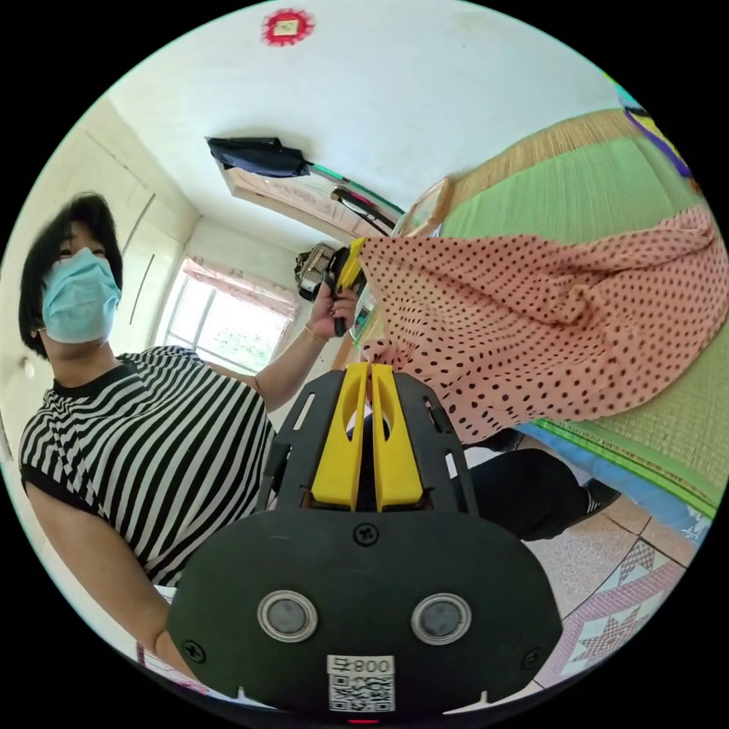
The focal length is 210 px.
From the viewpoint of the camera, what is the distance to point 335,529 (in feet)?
0.150

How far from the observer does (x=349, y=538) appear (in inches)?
1.73

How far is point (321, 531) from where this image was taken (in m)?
0.045

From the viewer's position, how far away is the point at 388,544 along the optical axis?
0.141 ft

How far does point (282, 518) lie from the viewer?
0.154 feet

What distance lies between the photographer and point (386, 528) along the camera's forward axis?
0.152 ft

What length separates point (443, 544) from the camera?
0.138 feet

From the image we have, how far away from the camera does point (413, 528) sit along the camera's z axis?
46 millimetres

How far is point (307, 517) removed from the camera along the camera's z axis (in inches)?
1.89
